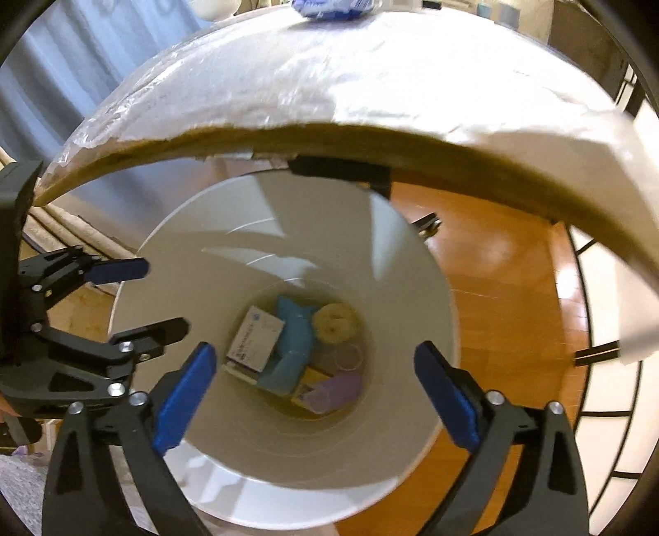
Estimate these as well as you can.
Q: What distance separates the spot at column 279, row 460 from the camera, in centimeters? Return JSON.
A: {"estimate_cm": 19.5}
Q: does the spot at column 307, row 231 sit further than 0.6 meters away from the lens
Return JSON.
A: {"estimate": false}
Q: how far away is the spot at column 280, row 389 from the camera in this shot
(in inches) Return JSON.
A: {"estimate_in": 12.7}
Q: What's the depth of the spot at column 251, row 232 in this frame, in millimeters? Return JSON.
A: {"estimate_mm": 251}
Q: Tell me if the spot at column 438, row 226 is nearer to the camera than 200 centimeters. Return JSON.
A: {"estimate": true}
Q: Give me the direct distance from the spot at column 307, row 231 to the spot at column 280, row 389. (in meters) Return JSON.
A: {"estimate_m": 0.218}
